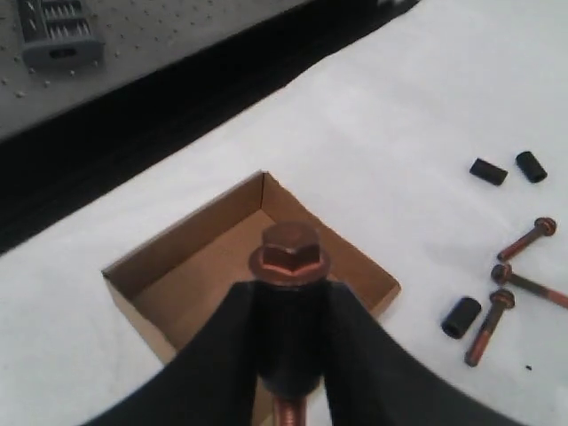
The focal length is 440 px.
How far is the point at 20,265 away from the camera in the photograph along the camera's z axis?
0.36m

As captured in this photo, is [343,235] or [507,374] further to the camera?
[343,235]

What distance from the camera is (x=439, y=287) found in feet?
1.30

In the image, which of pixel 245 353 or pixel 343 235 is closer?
pixel 245 353

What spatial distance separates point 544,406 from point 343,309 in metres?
0.34

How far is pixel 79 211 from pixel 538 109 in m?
0.57

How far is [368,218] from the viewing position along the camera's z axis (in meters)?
0.44

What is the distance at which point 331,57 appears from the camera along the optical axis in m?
0.61

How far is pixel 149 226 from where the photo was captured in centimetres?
39.6

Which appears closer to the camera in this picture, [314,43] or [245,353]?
[245,353]

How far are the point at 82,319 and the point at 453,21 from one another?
2.267 feet

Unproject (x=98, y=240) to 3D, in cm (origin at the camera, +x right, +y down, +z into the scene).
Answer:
(-16.0, 4.0, 38.0)

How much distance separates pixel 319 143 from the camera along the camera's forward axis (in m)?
0.50

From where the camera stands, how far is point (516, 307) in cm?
39.3

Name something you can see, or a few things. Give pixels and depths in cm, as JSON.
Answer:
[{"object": "black sleeve", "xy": [288, 351], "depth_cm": 10.6}, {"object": "open cardboard box", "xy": [161, 294], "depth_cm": 35.3}]

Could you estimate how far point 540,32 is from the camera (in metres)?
0.73

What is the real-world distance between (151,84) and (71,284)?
212 mm

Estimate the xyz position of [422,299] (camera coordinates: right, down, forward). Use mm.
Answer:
(120, 92, 386)
